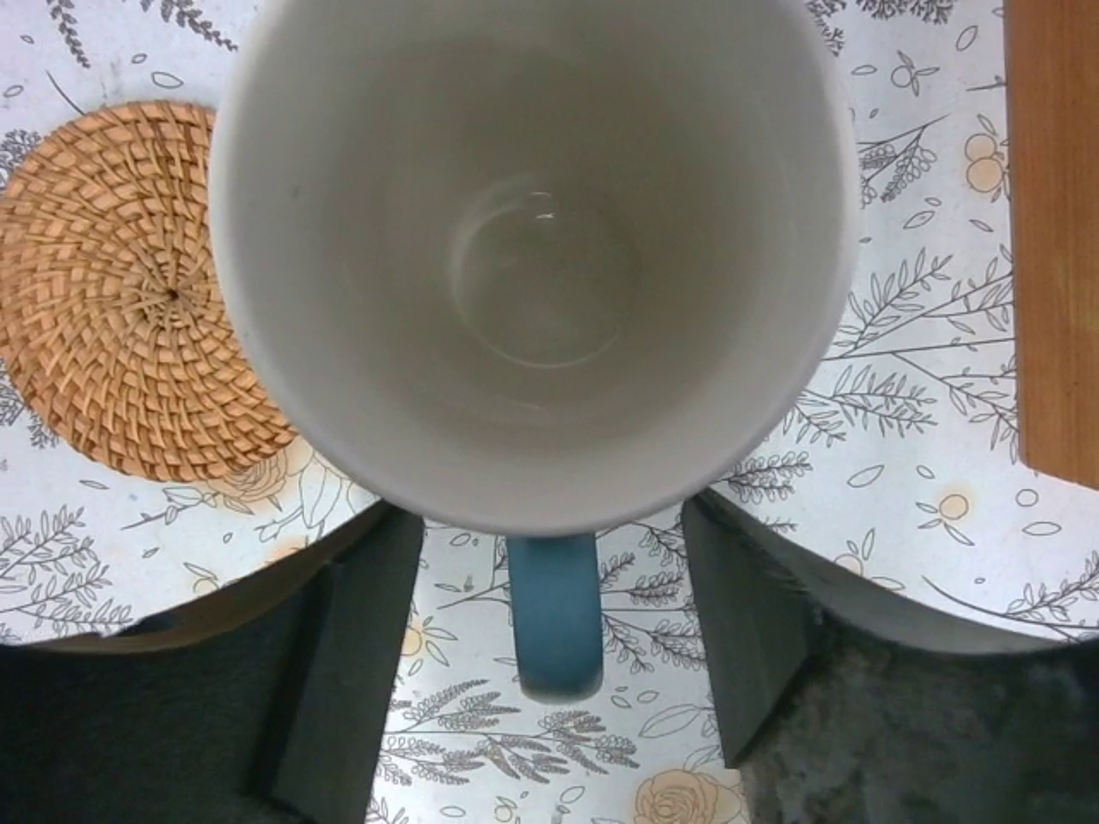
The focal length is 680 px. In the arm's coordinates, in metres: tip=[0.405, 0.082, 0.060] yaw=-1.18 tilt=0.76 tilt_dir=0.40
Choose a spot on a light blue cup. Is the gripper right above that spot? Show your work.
Light blue cup: pixel (536, 239)
Where the gripper would land: (552, 503)
Gap right in the picture ≈ -0.005 m
Gap up in the picture ≈ 0.062 m
Picture right, in the arm's axes = (cos(yaw), sin(yaw)) = (cos(-1.18), sin(-1.18)) = (0.381, -0.925)
Picture up, in the arm's axes = (-sin(yaw), cos(yaw)) = (0.925, 0.381)
Move = gap right * picture right + gap up * picture up = -0.005 * (0.381, -0.925) + 0.062 * (0.925, 0.381) = (0.055, 0.028) m
Target = tip + move = (0.405, 0.082) + (0.055, 0.028) = (0.460, 0.110) m
Distance to move = sqrt(0.055^2 + 0.028^2) = 0.062 m
Lined up (within 0.02 m)? 0.062 >= 0.02, so no
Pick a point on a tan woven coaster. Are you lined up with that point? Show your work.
Tan woven coaster: pixel (121, 351)
Where the gripper would land: (552, 503)
Gap right in the picture ≈ -0.125 m
Gap up in the picture ≈ 0.034 m
Picture right, in the arm's axes = (cos(yaw), sin(yaw)) = (cos(-1.18), sin(-1.18)) = (0.381, -0.925)
Picture up, in the arm's axes = (-sin(yaw), cos(yaw)) = (0.925, 0.381)
Move = gap right * picture right + gap up * picture up = -0.125 * (0.381, -0.925) + 0.034 * (0.925, 0.381) = (-0.016, 0.129) m
Target = tip + move = (0.405, 0.082) + (-0.016, 0.129) = (0.389, 0.211) m
Distance to move = sqrt((-0.016)^2 + 0.129^2) = 0.130 m
Lined up (within 0.02 m)? 0.130 >= 0.02, so no
